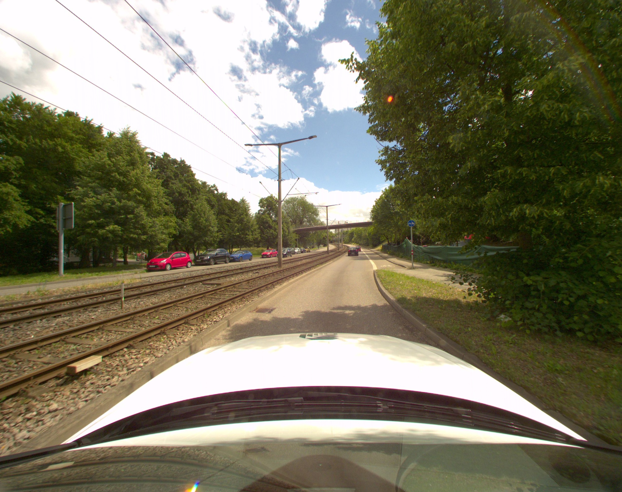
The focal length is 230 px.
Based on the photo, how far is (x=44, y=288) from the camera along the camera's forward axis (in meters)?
9.55

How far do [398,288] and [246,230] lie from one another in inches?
1294

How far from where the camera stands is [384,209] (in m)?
30.7

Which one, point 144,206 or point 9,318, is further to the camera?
point 144,206

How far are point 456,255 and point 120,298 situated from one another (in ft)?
47.6

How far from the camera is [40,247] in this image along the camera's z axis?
74.2 ft

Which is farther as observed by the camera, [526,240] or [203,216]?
[203,216]

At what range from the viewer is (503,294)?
12.0ft

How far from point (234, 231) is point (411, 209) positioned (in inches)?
1350

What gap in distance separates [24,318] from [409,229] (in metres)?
28.9

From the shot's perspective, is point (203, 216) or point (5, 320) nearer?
point (5, 320)

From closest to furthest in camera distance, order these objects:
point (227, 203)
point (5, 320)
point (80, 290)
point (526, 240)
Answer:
1. point (526, 240)
2. point (5, 320)
3. point (80, 290)
4. point (227, 203)

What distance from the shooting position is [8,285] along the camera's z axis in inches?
399

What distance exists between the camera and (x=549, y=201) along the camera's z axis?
11.9 feet

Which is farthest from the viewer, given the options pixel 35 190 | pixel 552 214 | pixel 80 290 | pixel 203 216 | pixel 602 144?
pixel 203 216

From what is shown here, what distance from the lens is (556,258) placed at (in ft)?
10.7

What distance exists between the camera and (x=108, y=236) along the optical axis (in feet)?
53.2

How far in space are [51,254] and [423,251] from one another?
35404 mm

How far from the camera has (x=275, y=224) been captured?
48.8 m

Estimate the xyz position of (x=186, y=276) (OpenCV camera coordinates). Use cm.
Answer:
(-736, 178, 1325)

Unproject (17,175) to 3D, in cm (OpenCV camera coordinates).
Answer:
(-2241, -514, 1748)

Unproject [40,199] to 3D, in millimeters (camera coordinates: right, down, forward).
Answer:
(-22180, -3631, 18757)

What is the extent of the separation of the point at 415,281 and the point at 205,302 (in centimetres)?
702
